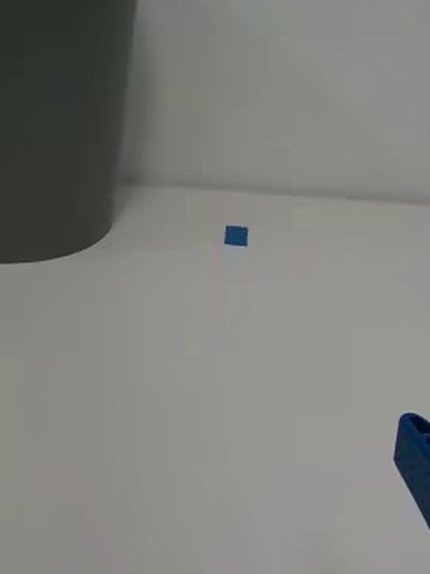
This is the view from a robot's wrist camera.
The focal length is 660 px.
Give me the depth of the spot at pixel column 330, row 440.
Looks like 0.339 meters.

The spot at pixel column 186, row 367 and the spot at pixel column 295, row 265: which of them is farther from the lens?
Looks like the spot at pixel column 295, row 265.

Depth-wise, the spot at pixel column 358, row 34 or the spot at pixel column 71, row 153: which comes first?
Should be the spot at pixel column 71, row 153.

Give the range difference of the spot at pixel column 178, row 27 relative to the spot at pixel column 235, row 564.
0.293 meters.

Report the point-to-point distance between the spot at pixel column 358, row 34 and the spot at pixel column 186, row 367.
Straight line: 0.339 meters.

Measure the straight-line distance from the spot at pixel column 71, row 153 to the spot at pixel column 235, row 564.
Just about 0.298 meters.

